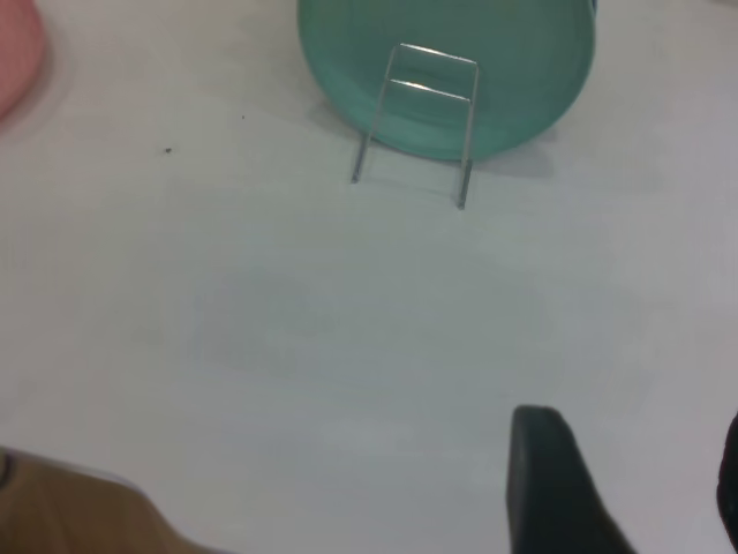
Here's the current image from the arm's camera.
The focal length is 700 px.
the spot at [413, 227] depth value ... 0.52 metres
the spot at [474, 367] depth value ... 0.46 metres
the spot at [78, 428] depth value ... 0.42 metres
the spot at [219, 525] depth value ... 0.40 metres
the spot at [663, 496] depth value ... 0.43 metres
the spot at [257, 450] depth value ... 0.43 metres
